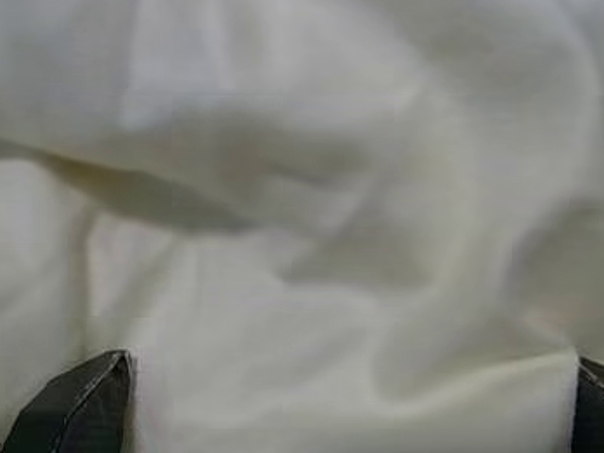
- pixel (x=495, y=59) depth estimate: 9.7 centimeters
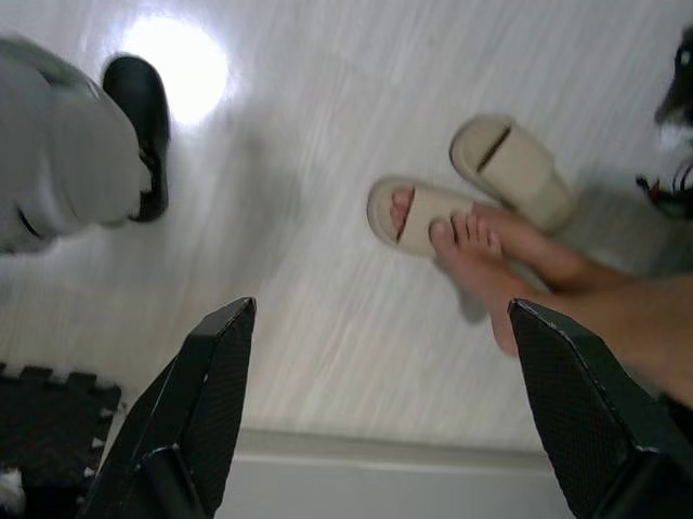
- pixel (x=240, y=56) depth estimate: 52.9 centimeters
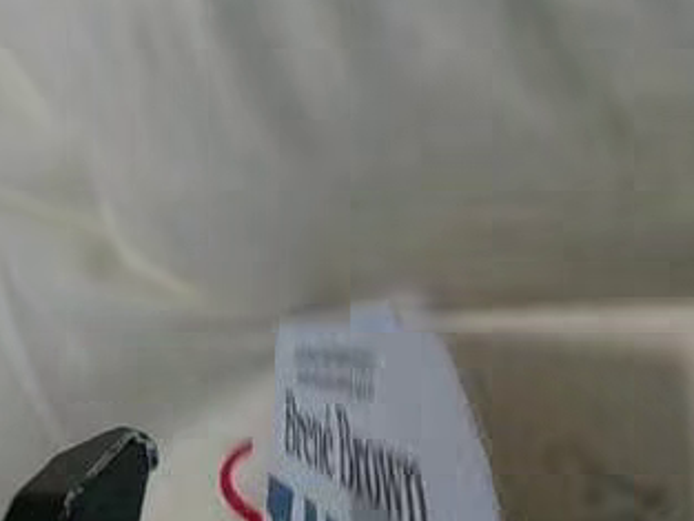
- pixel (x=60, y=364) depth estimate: 24.7 centimeters
